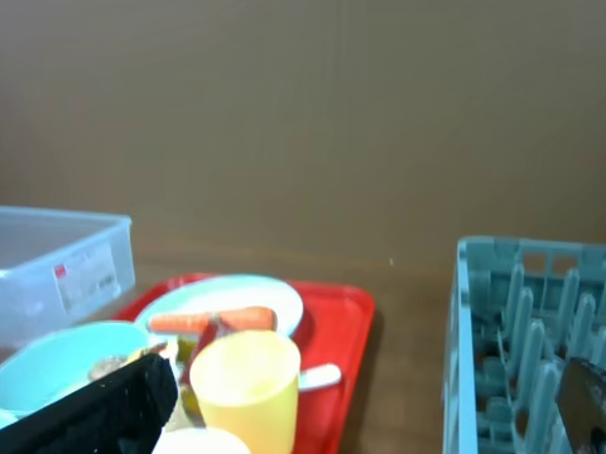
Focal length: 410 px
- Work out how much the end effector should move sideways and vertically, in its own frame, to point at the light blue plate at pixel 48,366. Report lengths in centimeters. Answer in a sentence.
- To line the gripper up with the light blue plate at pixel 48,366 in its own frame, it should move 29.7 cm left and 20.6 cm down.
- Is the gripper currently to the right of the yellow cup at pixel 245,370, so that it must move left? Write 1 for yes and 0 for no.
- 1
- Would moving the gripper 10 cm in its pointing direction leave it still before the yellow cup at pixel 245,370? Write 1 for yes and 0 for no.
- 1
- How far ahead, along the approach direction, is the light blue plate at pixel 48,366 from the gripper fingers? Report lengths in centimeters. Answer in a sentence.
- For the fingertips to be even with the light blue plate at pixel 48,366, the arm must advance 21.7 cm.
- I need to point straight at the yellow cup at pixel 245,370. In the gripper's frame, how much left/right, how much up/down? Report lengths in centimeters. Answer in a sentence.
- The alignment correction needed for the yellow cup at pixel 245,370 in gripper coordinates is 9.4 cm left and 16.6 cm down.
